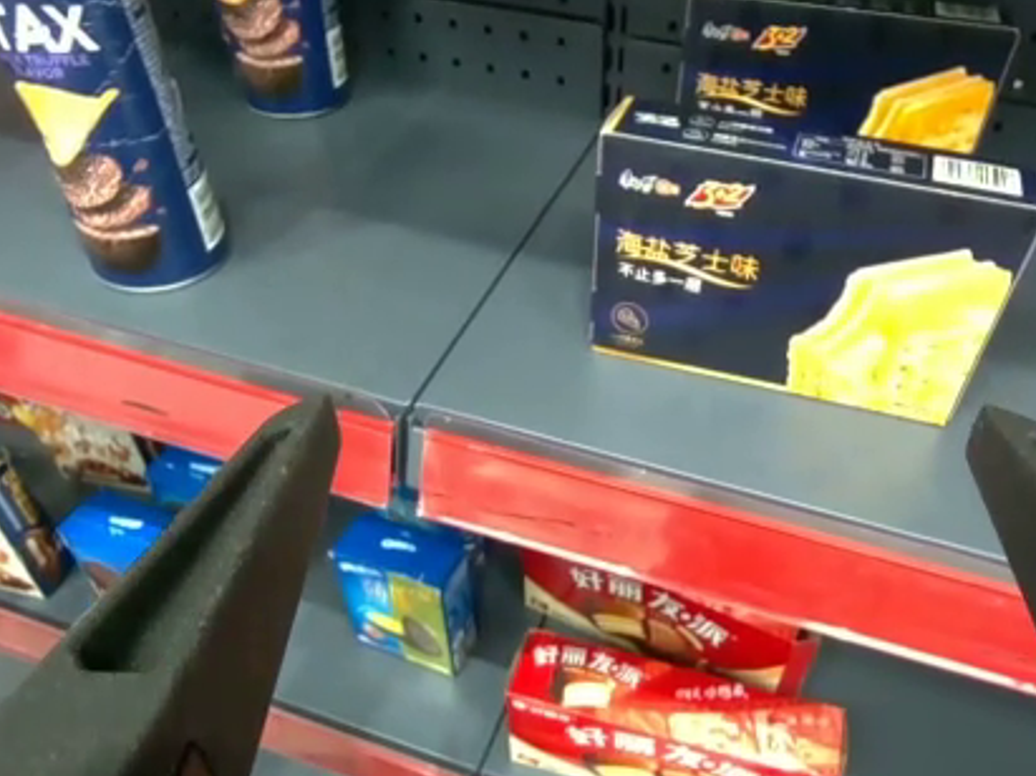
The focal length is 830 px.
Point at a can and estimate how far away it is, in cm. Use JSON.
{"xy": [76, 46], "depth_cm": 31.5}
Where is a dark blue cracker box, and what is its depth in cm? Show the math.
Pixel: (810, 258)
Endpoints: (597, 215), (1004, 302)
Size in pixels = √((1004 - 597)² + (302 - 215)²) = 416 px
Actual size ≈ 16.8 cm
Depth = focal length × actual size / size in pixels = 830 × 16.8 / 416 = 33.5 cm
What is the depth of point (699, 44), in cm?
44.2
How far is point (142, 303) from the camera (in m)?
0.395
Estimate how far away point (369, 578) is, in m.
0.651
